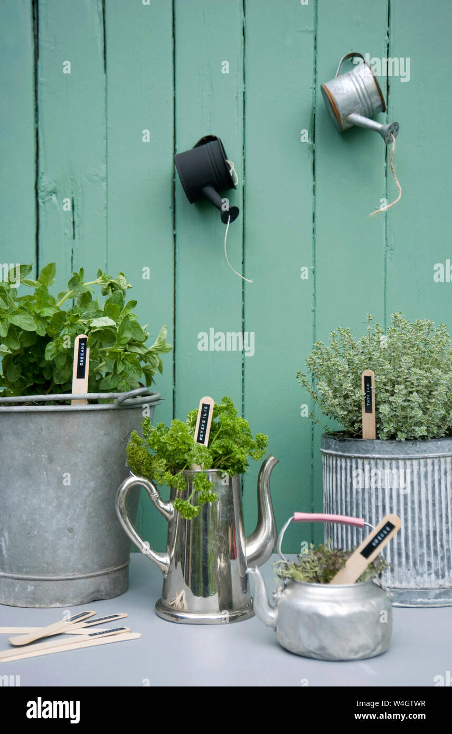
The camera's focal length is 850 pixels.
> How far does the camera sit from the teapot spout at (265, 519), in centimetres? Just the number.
95.1
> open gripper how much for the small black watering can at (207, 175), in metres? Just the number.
0.065
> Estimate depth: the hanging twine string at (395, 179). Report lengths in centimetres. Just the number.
112.6
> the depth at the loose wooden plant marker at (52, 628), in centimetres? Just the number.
85.4
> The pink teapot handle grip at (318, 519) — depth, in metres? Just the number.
0.863
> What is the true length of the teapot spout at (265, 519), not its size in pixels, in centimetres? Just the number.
12.2
